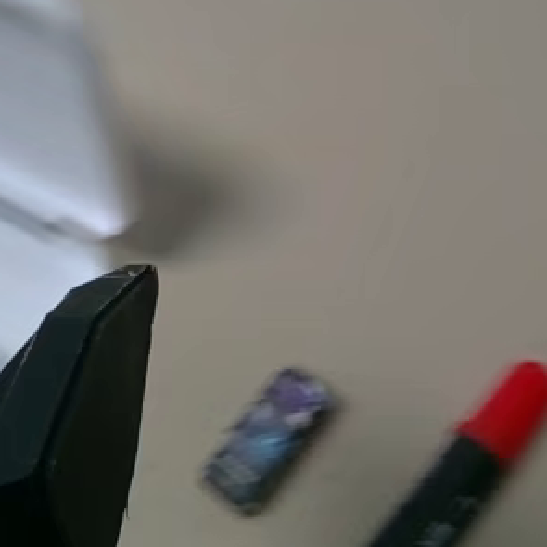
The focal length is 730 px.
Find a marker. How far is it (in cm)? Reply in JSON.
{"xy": [434, 518], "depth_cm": 19.8}
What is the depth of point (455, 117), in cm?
27.3
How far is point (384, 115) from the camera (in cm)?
27.7
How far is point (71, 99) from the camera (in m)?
0.203
